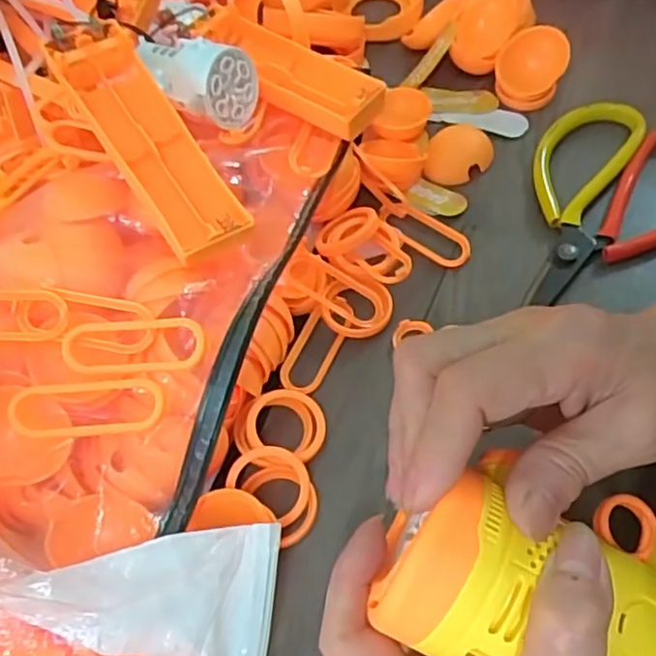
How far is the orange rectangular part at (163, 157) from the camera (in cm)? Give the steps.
Opposite edges: (83, 42), (217, 244)
Physical size ≈ 10.2 cm
Size in pixels = √((217 − 83)² + (244 − 42)²) = 242 px
Focal length ≈ 640 px
Depth = focal length × physical size ÷ size in pixels = 640 × 10.2 ÷ 242 = 27.0 cm
